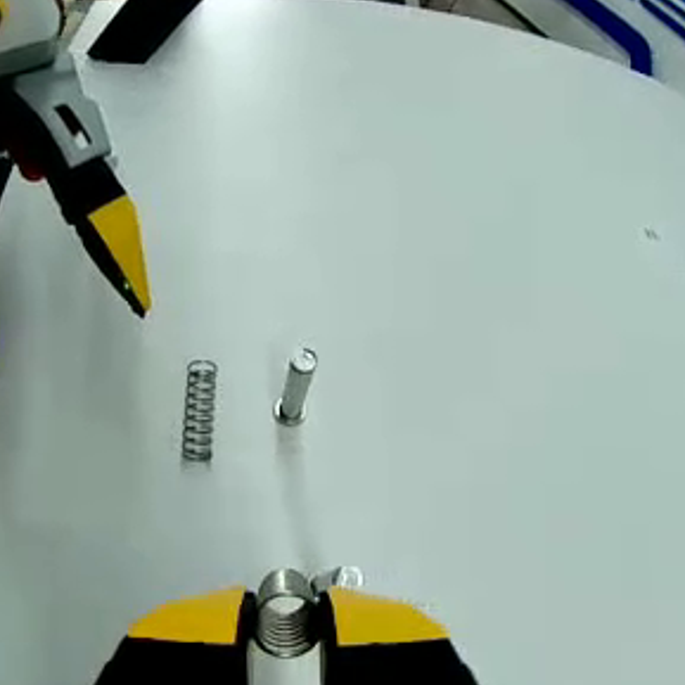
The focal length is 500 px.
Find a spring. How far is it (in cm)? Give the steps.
Location: (197, 427)
Opposite edges: (195, 461), (203, 362)
Apparent size = sqrt((203 - 195)^2 + (461 - 362)^2) = 99 px
Physical size ≈ 5.2 cm
Distance = focal length * physical size / apparent size = 500 * 5.2 / 99 = 26.3 cm
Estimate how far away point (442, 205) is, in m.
0.37
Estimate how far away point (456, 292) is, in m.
0.32
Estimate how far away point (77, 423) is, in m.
0.25
